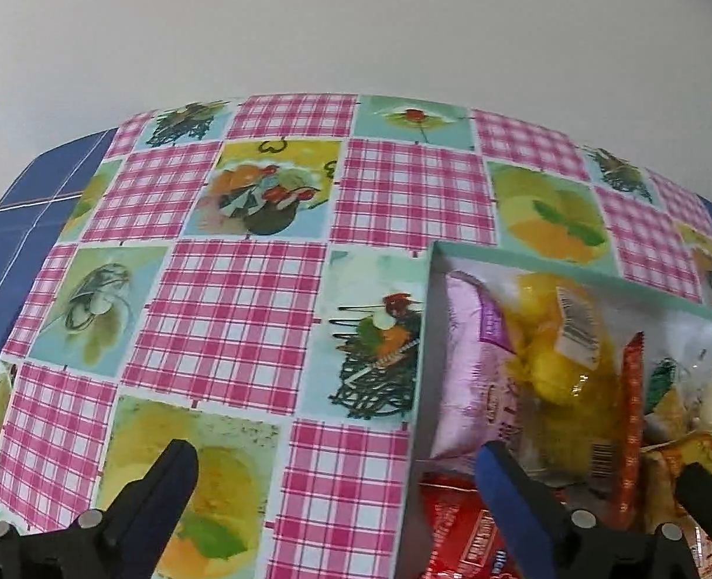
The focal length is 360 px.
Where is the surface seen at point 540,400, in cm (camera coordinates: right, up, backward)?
(9.7, -5.4, -16.4)

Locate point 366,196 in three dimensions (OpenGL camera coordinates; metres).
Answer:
(0.009, 0.073, -0.276)

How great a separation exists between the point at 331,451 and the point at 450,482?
65 mm

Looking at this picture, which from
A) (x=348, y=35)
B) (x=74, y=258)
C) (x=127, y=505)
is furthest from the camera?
(x=348, y=35)

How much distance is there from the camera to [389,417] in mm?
186

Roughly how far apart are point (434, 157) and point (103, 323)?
30.4cm

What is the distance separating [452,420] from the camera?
0.470 ft

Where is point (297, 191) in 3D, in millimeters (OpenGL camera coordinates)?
(-46, 79, -281)

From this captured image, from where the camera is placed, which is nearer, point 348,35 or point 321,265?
point 321,265

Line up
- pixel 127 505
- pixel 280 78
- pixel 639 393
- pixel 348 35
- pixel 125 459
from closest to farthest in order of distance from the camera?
pixel 127 505 → pixel 639 393 → pixel 125 459 → pixel 348 35 → pixel 280 78

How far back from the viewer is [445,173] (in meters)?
0.290

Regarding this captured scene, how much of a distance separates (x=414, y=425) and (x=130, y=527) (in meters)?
0.129

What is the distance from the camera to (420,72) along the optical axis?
329 mm

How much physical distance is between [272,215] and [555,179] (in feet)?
0.849

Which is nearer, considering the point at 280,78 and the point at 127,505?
the point at 127,505

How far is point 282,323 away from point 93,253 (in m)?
0.203

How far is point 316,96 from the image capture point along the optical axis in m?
0.351

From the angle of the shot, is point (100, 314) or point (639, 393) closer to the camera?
point (639, 393)

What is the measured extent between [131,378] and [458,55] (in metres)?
0.408

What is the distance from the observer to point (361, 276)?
0.239 meters

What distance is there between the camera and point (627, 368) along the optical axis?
5.91 inches

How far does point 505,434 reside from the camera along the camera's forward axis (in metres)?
0.147

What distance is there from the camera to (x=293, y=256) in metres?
0.248
